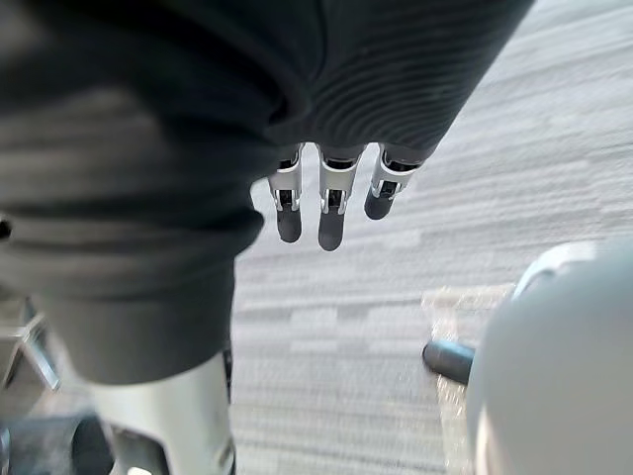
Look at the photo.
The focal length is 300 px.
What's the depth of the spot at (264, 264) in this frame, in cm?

71.7

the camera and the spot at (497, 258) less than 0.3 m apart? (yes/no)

no

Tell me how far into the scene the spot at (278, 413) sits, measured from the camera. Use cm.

58.9

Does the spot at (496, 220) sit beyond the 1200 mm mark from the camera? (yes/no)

no

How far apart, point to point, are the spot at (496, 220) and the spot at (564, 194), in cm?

10.1

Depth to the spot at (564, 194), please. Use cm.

46.8

